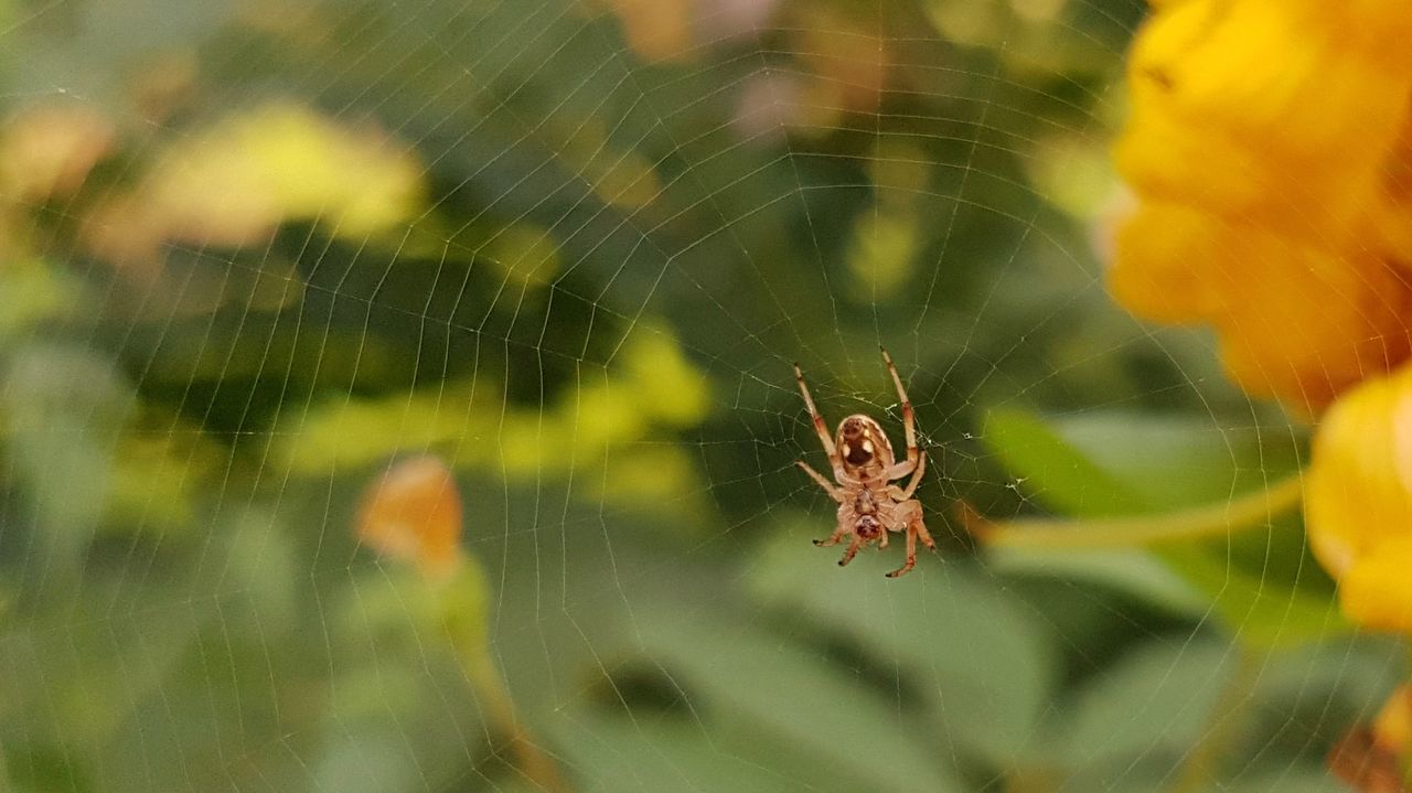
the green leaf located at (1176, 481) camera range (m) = 0.13
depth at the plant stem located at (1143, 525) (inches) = 5
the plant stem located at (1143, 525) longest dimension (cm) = 3
